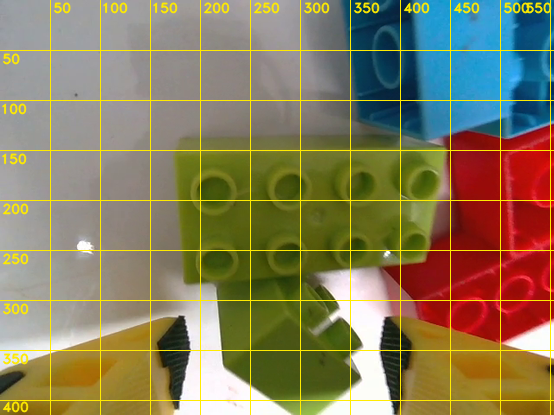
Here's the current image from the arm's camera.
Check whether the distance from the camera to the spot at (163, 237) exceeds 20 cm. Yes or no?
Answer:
No.
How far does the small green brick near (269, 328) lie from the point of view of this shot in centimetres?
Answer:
7.3
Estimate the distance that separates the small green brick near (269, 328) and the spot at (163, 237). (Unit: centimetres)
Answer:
4.0
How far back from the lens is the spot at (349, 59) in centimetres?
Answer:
8.7
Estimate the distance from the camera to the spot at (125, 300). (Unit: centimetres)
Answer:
9.8
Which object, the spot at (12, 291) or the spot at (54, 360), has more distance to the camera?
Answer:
spot at (12, 291)
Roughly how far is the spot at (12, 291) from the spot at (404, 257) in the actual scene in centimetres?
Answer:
10.3
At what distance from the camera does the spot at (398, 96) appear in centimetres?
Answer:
8.0
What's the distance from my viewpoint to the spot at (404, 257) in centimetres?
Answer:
8.5
